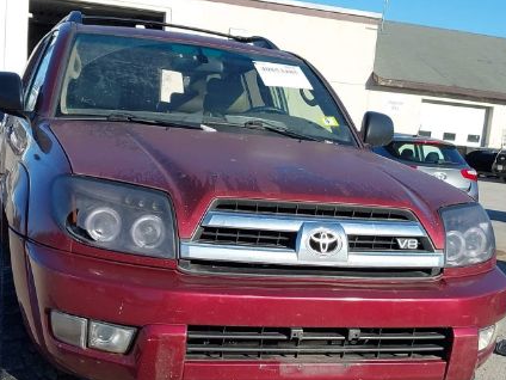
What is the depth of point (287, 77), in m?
4.465
